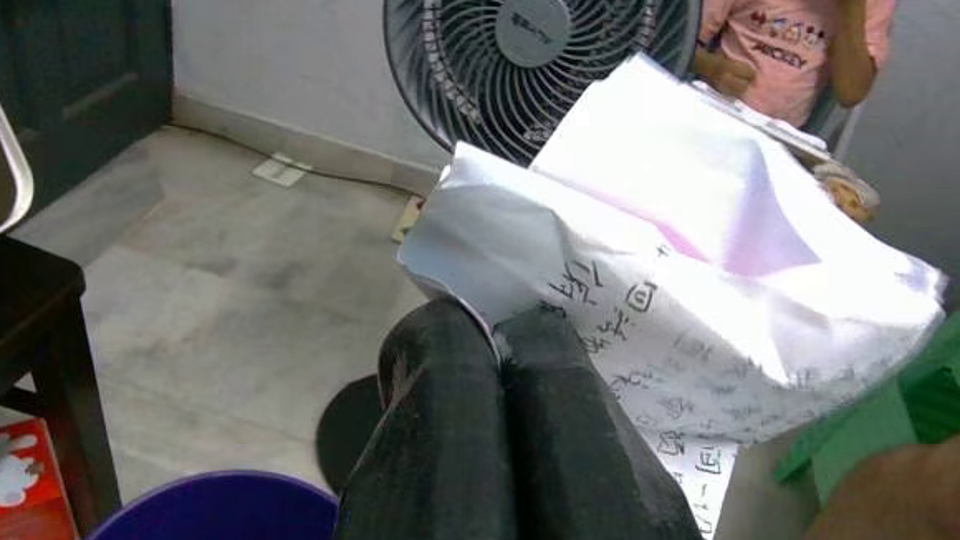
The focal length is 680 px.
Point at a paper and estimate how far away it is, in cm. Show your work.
Location: (730, 303)
Edge pixels: (540, 156), (828, 410)
Size in the image = √((828 − 540)² + (410 − 156)²) = 384 px
True size ≈ 5.5 cm
Distance from the camera = focal length × true size ÷ size in the image = 680 × 5.5 ÷ 384 = 9.7 cm
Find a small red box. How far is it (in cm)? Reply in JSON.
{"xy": [5, 511], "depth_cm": 73.3}
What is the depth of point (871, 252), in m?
0.094
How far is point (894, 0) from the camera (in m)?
1.019
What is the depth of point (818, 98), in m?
1.052
